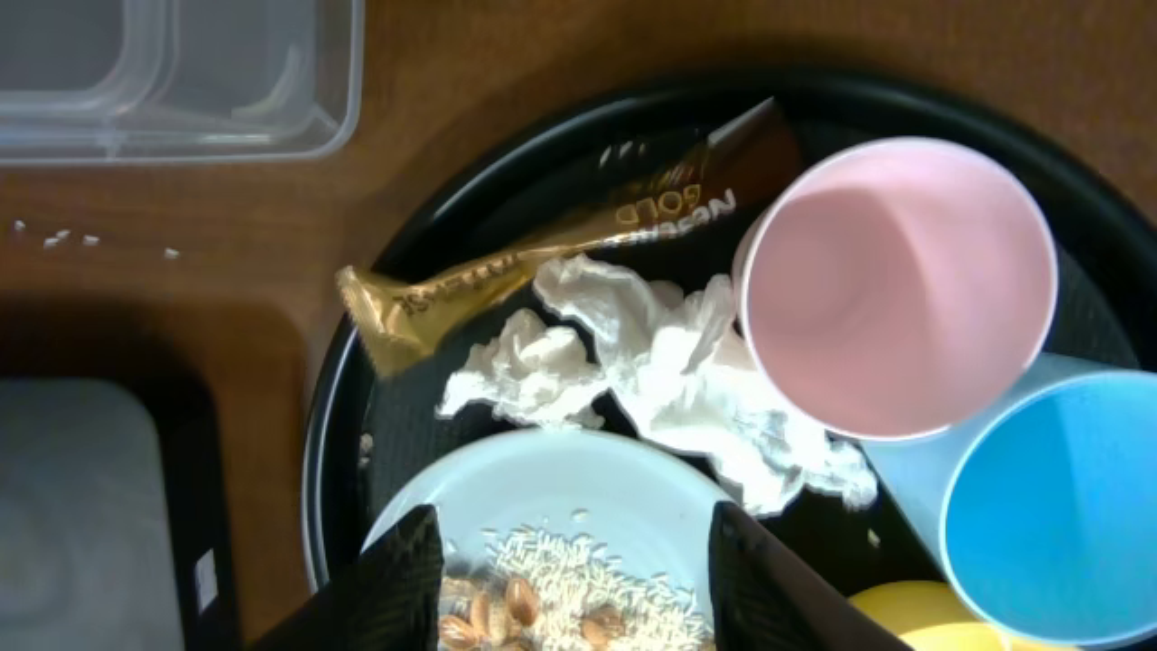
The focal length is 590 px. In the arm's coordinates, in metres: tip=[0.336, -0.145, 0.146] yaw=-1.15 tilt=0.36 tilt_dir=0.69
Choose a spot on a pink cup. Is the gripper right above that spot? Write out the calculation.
Pink cup: at (899, 290)
Where the gripper would land: (610, 388)
Gap right in the image ≈ 0.099 m
Gap up in the image ≈ 0.036 m
Image right, in the arm's axes = (cos(yaw), sin(yaw)) = (cos(-1.15), sin(-1.15)) = (0.408, -0.913)
Image up, in the arm's axes = (-sin(yaw), cos(yaw)) = (0.913, 0.408)
Move = gap right × image right + gap up × image up = 0.099 × (0.408, -0.913) + 0.036 × (0.913, 0.408) = (0.073, -0.076) m
New position = tip + move = (0.336, -0.145) + (0.073, -0.076) = (0.409, -0.221) m
Length of the move = √(0.073² + (-0.076)²) = 0.105 m
Lined up (within 0.02 m)? 0.105 ≥ 0.02, so no
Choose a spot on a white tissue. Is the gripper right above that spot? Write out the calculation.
White tissue: at (633, 371)
Where the gripper would land: (610, 388)
Gap right in the image ≈ 0.008 m
Gap up in the image ≈ 0.006 m
Image right, in the arm's axes = (cos(yaw), sin(yaw)) = (cos(-1.15), sin(-1.15)) = (0.408, -0.913)
Image up, in the arm's axes = (-sin(yaw), cos(yaw)) = (0.913, 0.408)
Move = gap right × image right + gap up × image up = 0.008 × (0.408, -0.913) + 0.006 × (0.913, 0.408) = (0.009, -0.005) m
New position = tip + move = (0.336, -0.145) + (0.009, -0.005) = (0.345, -0.150) m
Length of the move = √(0.009² + (-0.005)²) = 0.010 m
Lined up (within 0.02 m)? 0.010 < 0.02, so yes
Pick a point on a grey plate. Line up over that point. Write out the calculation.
Grey plate: at (543, 498)
Where the gripper would land: (610, 388)
Gap right in the image ≈ -0.028 m
Gap up in the image ≈ -0.055 m
Image right, in the arm's axes = (cos(yaw), sin(yaw)) = (cos(-1.15), sin(-1.15)) = (0.408, -0.913)
Image up, in the arm's axes = (-sin(yaw), cos(yaw)) = (0.913, 0.408)
Move = gap right × image right + gap up × image up = -0.028 × (0.408, -0.913) + (-0.055) × (0.913, 0.408) = (-0.062, 0.003) m
New position = tip + move = (0.336, -0.145) + (-0.062, 0.003) = (0.274, -0.142) m
Length of the move = √((-0.062)² + 0.003²) = 0.062 m
Lined up before the move (within 0.02 m)? 0.062 ≥ 0.02, so no
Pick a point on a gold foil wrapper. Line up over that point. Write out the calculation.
Gold foil wrapper: at (543, 254)
Where the gripper would land: (610, 388)
Gap right in the image ≈ -0.023 m
Gap up in the image ≈ 0.046 m
Image right, in the arm's axes = (cos(yaw), sin(yaw)) = (cos(-1.15), sin(-1.15)) = (0.408, -0.913)
Image up, in the arm's axes = (-sin(yaw), cos(yaw)) = (0.913, 0.408)
Move = gap right × image right + gap up × image up = -0.023 × (0.408, -0.913) + 0.046 × (0.913, 0.408) = (0.033, 0.040) m
New position = tip + move = (0.336, -0.145) + (0.033, 0.040) = (0.369, -0.105) m
Length of the move = √(0.033² + 0.040²) = 0.052 m
Lined up before the move (within 0.02 m)? 0.052 ≥ 0.02, so no
